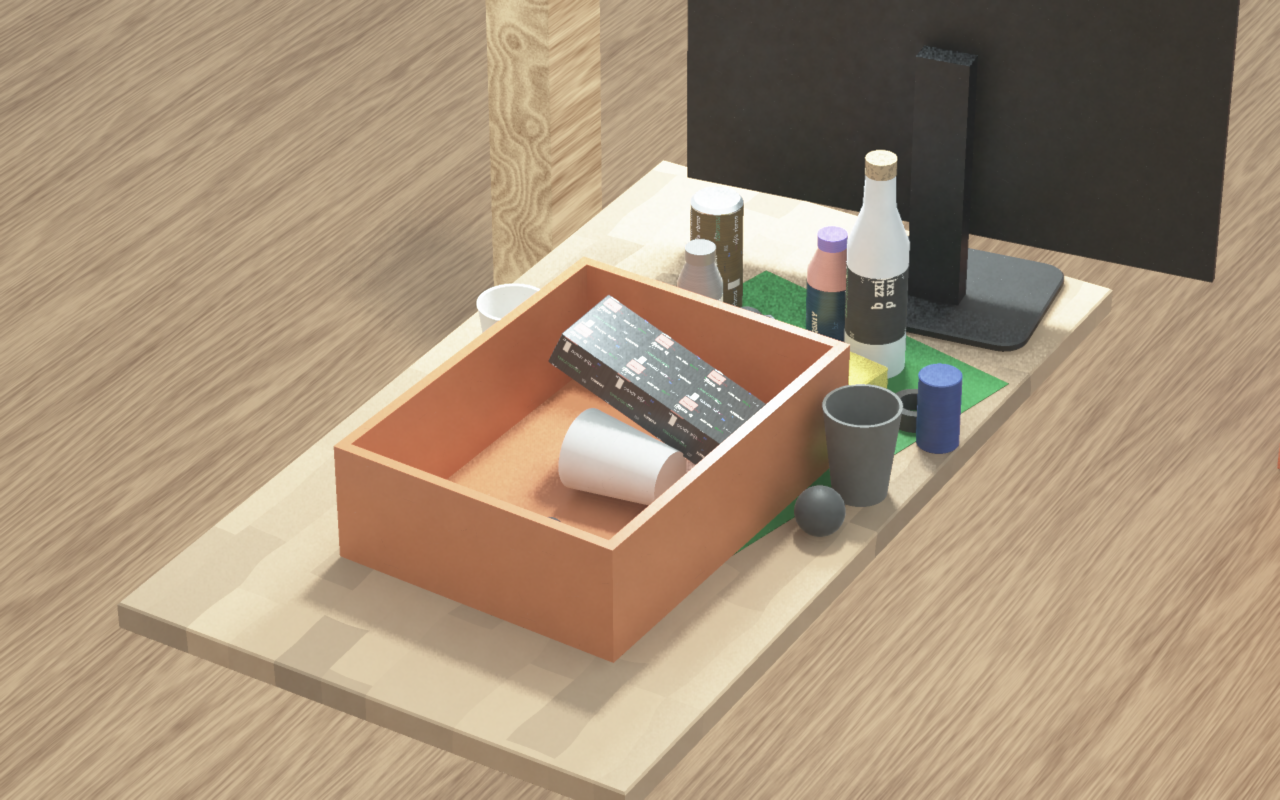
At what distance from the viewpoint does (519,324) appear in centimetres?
355.0

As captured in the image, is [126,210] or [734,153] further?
[126,210]

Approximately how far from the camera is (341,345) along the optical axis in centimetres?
545.1

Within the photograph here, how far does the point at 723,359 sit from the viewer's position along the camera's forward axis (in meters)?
3.582

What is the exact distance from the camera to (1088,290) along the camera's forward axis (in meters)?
3.815

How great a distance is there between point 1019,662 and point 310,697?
5.575 feet

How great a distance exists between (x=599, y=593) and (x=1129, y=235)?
2.454 ft

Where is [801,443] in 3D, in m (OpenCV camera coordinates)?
(0.150, 0.040, 3.472)

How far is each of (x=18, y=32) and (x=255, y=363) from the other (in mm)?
1161

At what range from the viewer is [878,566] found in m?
4.976

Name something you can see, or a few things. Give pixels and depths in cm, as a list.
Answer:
- bottle [827,284]: 366.0 cm

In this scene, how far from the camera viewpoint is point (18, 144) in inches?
234.99

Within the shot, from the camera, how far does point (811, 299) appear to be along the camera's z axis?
12.075 ft

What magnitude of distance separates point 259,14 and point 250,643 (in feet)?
10.427

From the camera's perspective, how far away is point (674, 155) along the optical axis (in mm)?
5929

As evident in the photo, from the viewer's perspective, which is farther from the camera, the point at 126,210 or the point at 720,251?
the point at 126,210

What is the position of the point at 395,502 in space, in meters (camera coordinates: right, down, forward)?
(-0.218, 0.091, 3.344)

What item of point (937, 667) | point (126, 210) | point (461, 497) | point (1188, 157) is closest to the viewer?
point (461, 497)
